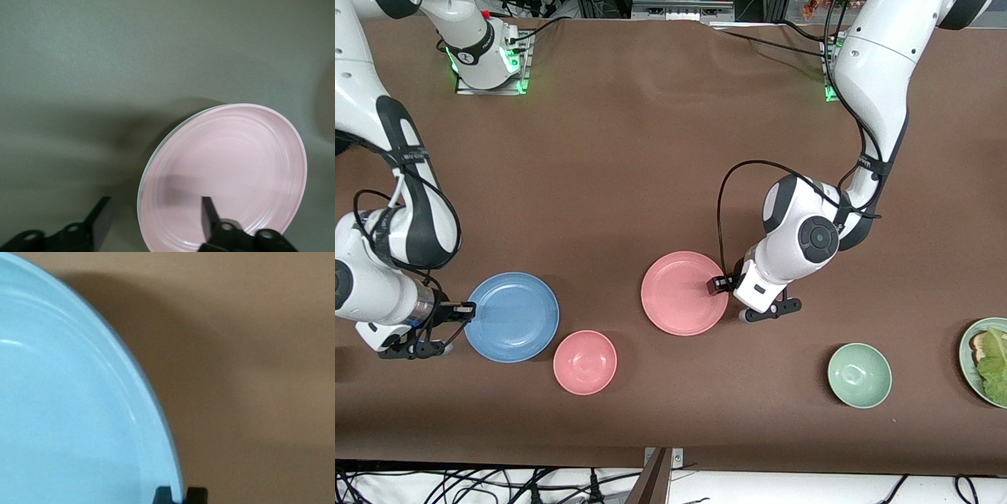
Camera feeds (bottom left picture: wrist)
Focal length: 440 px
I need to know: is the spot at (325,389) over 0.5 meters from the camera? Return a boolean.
False
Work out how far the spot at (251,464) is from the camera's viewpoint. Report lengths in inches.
Approx. 9.3 inches.
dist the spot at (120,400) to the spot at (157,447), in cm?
Approx. 2.2 centimeters.
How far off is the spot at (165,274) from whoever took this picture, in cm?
Approx. 22.3 centimeters.
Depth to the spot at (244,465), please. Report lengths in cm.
Approx. 23.7 centimeters.
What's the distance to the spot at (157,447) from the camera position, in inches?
Approx. 6.5 inches.
